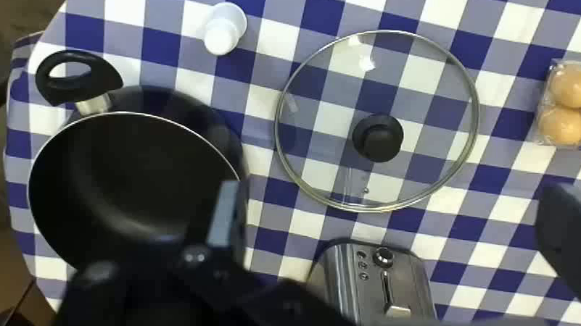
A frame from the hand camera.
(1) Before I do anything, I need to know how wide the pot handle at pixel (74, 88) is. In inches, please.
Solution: Roughly 2.0 inches.
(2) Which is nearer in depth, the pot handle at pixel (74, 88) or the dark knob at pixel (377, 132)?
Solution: The pot handle.
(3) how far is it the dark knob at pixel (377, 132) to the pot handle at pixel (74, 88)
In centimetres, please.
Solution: Roughly 32.6 centimetres.
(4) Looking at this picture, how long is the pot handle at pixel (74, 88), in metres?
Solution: Roughly 0.077 metres.
